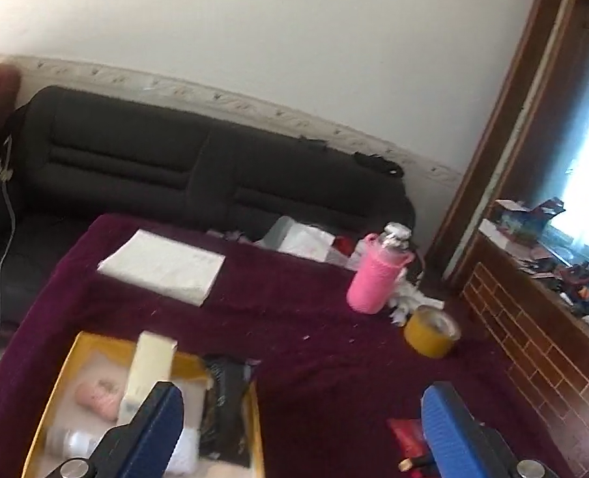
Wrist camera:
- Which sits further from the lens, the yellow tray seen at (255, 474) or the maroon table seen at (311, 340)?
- the maroon table
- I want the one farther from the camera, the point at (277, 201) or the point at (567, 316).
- the point at (277, 201)
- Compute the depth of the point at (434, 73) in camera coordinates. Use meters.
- around 1.79 metres
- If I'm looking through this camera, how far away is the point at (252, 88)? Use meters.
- around 1.70 metres
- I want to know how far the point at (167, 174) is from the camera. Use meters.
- around 1.51 metres
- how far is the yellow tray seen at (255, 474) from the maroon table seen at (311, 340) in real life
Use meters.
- around 0.30 metres
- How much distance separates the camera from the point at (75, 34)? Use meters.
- around 1.42 metres
